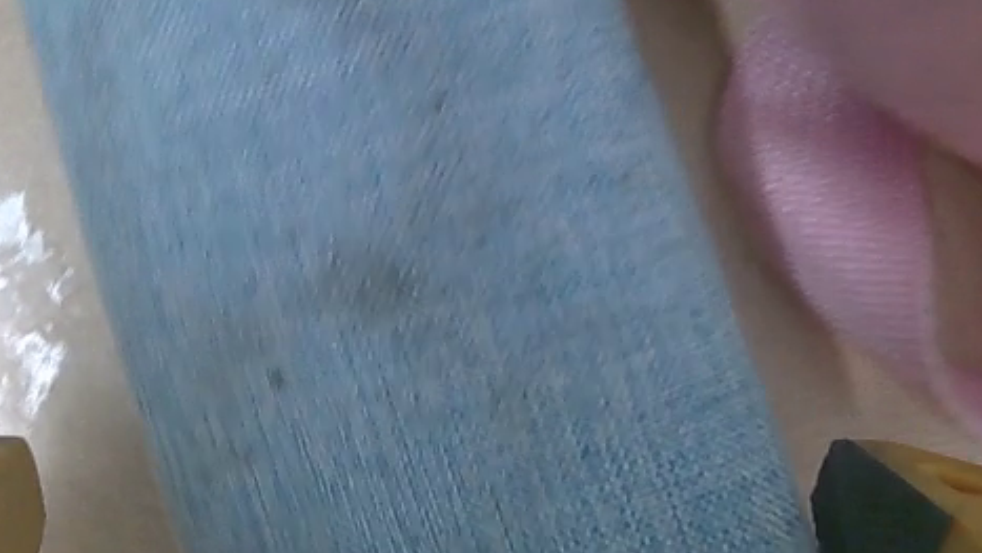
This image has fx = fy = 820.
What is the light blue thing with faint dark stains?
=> A piece of denim-like fabric
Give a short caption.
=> Blue denim-like fabric beside pink fabric
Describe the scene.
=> A close-up shows a light blue, denim-like piece of fabric with some darker smudges, lying on a beige surface. A pink fabric item is on the right, and bright glare shows on the surface at the left. Parts of the gripper's fingers are visible in the bottom corners.
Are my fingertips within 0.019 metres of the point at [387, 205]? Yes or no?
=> No.
